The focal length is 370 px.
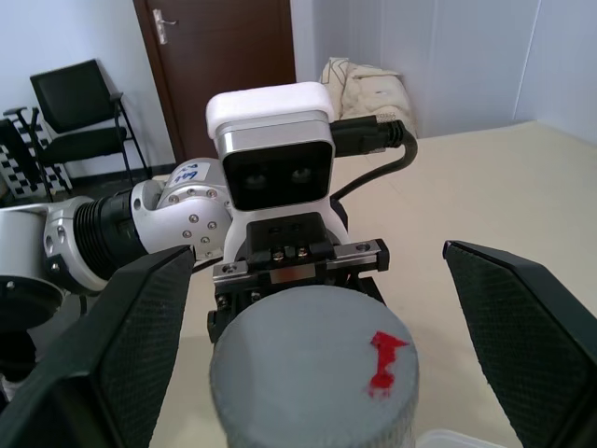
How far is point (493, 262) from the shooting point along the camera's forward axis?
81mm

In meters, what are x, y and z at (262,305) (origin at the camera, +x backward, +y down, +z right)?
(-0.095, 0.022, -0.008)

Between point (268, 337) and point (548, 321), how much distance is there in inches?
2.20

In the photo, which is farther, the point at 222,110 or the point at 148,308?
the point at 222,110

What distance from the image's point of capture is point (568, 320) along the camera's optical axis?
0.204 feet

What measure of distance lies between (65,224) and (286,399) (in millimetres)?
215

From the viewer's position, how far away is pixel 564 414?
0.060 m

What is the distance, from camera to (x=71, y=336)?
0.060 meters

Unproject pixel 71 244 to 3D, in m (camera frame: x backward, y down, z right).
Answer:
(-0.228, 0.015, -0.137)

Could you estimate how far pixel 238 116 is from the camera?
12.7cm

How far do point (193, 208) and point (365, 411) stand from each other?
0.176m

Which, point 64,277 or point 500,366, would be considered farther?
point 64,277

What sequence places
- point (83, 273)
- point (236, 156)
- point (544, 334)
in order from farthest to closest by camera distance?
1. point (83, 273)
2. point (236, 156)
3. point (544, 334)

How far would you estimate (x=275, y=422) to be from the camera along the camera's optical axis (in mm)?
68

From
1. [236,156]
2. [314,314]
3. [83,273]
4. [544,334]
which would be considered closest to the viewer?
[544,334]

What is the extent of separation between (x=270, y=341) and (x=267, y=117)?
0.077m

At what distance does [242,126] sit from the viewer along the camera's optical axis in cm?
12.7

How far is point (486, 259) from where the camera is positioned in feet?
0.275

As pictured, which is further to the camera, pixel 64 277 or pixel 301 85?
pixel 64 277

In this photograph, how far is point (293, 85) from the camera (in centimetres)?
13.3

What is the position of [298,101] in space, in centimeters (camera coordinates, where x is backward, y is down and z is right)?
(-12.9, -4.1, 0.2)

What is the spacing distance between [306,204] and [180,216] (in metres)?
0.094

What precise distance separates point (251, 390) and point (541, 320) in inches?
2.21
